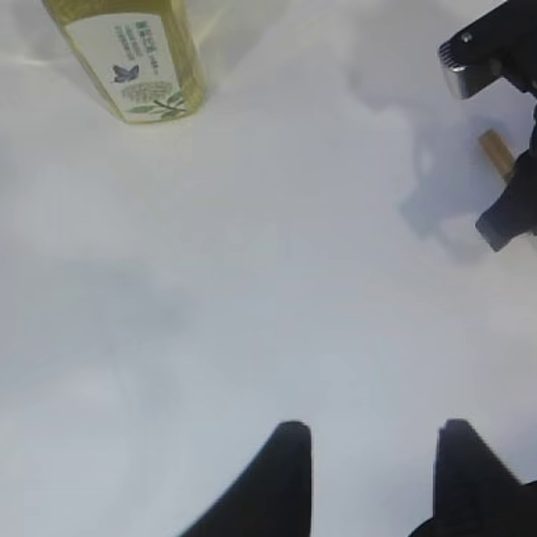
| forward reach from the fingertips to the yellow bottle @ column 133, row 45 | 10 in. |
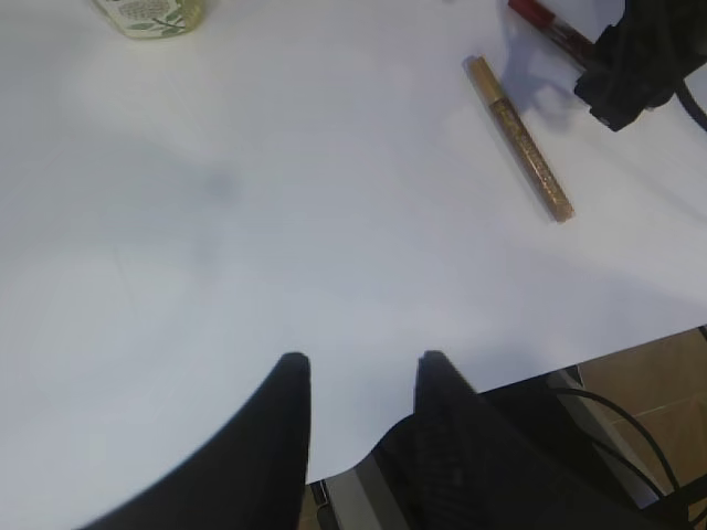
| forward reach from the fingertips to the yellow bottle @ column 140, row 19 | 10 in. |
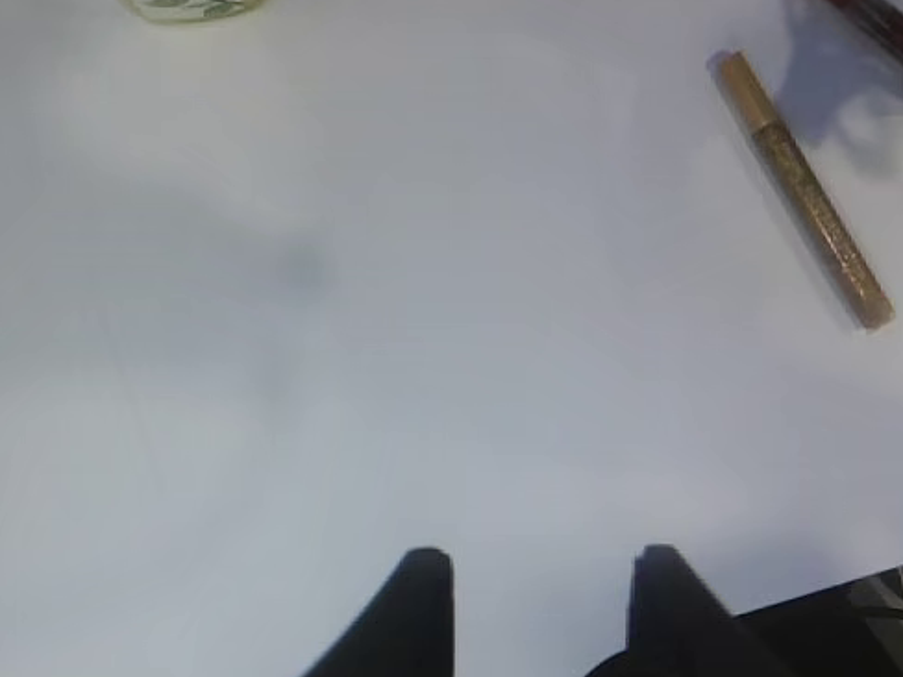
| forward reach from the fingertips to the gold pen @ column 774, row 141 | 11 in. |
